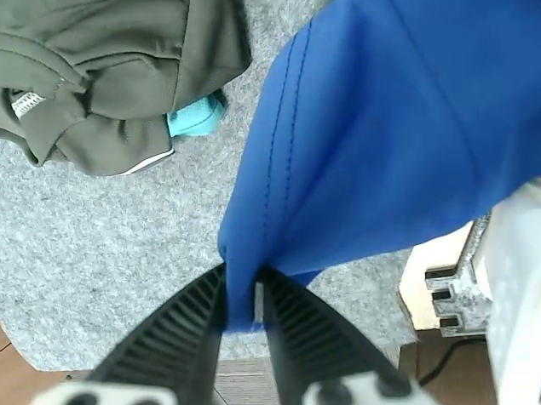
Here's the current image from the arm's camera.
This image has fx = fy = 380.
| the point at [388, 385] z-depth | 75mm |
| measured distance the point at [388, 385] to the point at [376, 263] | 141mm |
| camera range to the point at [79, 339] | 340mm |
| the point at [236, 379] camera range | 1228mm |
